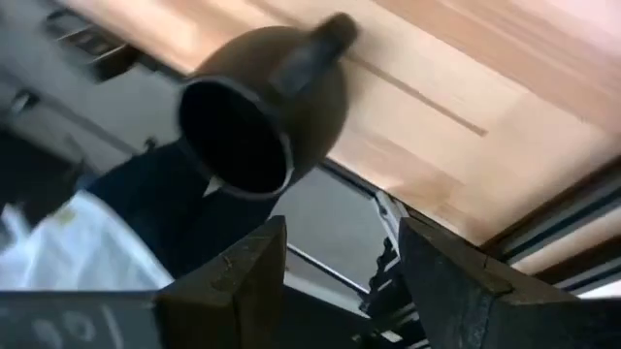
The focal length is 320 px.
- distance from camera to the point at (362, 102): 0.294 m
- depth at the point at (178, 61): 0.357 m
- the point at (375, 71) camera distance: 0.269 m
